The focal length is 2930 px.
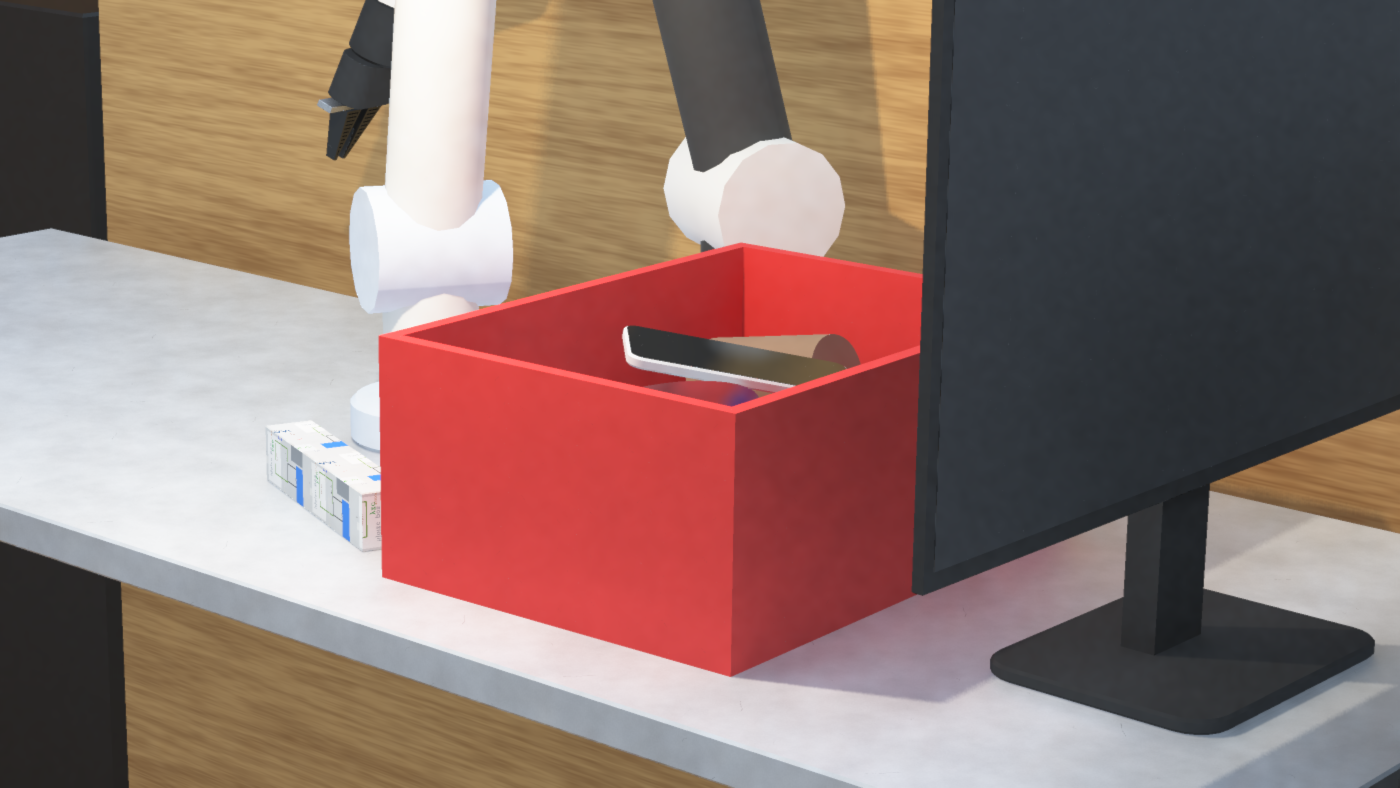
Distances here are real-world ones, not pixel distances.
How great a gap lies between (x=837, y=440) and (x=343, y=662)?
4.232ft

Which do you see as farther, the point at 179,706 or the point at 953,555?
the point at 179,706

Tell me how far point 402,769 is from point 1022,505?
1.468 metres

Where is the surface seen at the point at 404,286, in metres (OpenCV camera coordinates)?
(-0.227, -0.083, 2.254)

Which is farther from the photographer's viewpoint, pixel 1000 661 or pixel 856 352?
pixel 856 352

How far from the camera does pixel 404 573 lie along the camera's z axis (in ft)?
6.516

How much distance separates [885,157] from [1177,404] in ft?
2.380

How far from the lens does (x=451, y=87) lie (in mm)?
2196

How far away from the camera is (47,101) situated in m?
3.378

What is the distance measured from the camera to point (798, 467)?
72.55 inches

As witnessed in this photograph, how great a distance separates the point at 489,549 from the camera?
76.05 inches

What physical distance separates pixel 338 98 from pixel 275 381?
9.92 inches

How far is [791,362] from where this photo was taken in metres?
2.035

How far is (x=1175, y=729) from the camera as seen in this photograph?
1.742 metres

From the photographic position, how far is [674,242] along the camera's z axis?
2.643m

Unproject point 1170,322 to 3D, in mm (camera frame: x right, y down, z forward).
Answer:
(283, -43, 1765)

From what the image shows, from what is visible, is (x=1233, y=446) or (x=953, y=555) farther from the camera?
(x=1233, y=446)
